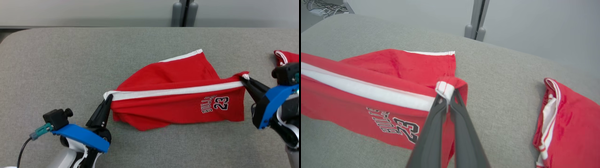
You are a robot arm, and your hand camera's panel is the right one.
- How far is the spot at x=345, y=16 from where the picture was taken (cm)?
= 44.8
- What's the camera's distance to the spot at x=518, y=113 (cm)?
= 22.1
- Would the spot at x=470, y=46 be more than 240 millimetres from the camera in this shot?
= yep
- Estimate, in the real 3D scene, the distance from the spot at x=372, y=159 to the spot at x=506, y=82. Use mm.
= 299
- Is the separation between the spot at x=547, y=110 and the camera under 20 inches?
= yep
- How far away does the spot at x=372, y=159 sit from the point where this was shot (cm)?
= 18.7
